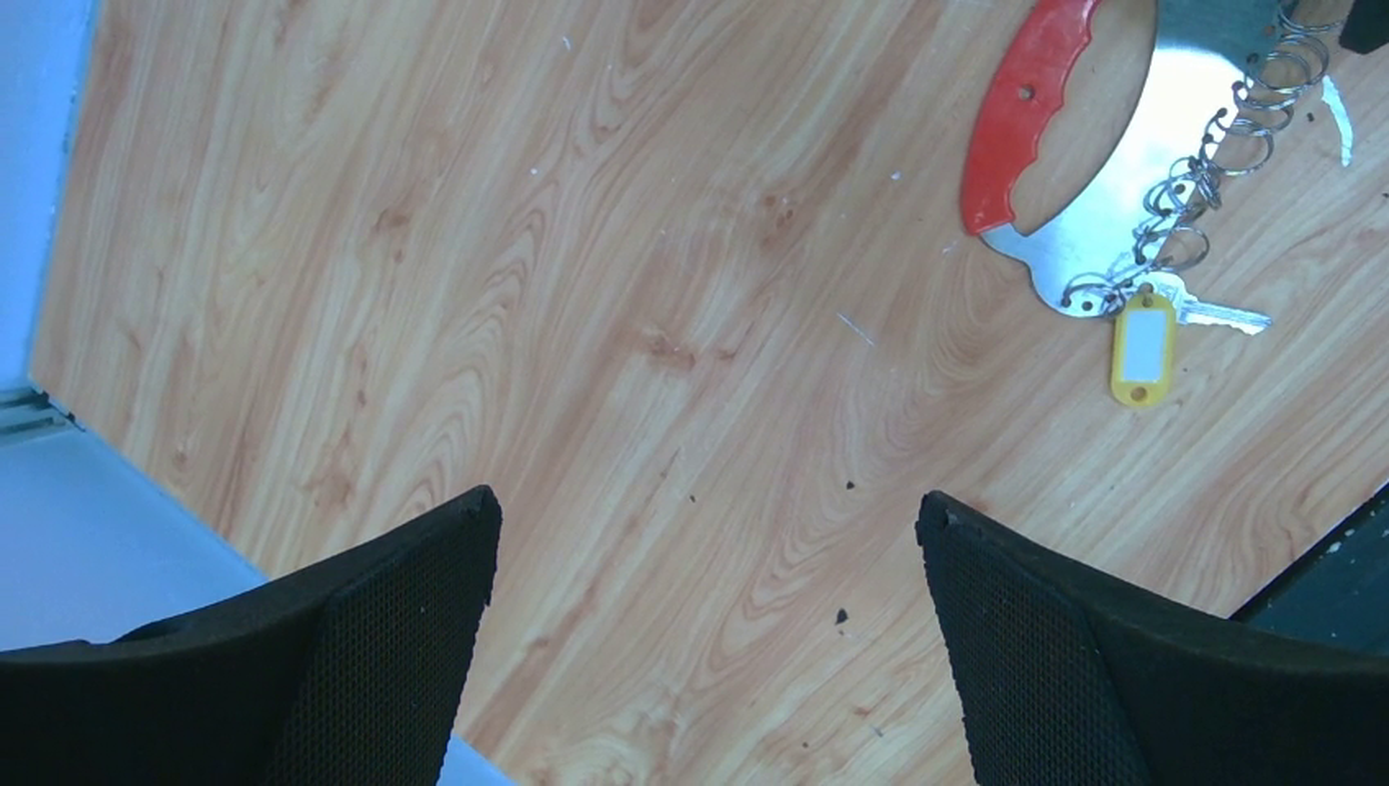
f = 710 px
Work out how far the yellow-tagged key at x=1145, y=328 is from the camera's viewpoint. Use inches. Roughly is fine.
12in from the camera.

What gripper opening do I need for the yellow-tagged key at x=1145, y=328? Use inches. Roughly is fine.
Close to 1in.

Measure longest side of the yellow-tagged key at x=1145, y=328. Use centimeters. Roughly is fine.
That's around 5cm.

